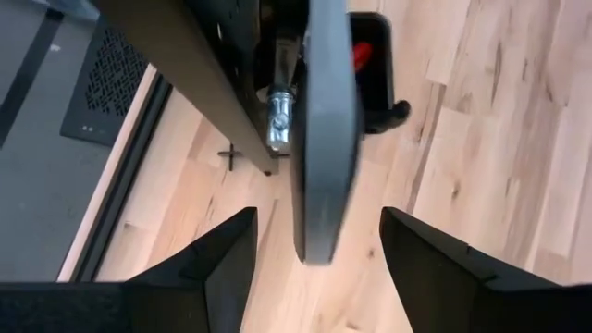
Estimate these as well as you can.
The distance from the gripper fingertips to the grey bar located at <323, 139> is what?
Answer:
49 millimeters
